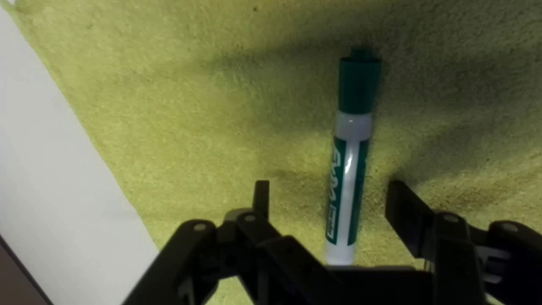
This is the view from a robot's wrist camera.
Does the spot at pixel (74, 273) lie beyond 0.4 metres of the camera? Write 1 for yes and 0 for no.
0

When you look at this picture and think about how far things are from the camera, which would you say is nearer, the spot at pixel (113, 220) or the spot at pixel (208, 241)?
The spot at pixel (208, 241)

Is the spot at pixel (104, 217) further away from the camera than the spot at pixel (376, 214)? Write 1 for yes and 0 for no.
1

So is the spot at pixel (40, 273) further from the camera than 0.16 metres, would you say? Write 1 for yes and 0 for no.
1

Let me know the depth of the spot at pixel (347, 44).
0.140 metres

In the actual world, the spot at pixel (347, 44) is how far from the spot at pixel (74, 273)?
0.301 metres

